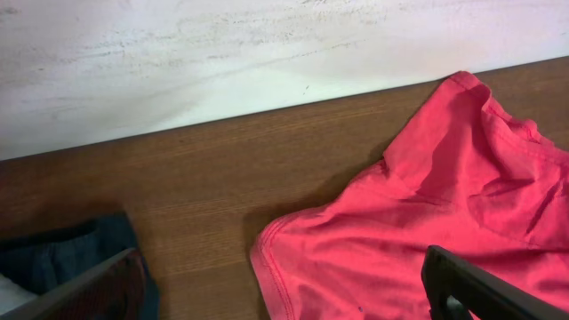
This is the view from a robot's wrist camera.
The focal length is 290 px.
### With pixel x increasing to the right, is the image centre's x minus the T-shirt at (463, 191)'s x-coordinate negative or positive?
negative

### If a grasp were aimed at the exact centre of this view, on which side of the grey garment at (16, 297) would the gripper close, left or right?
right

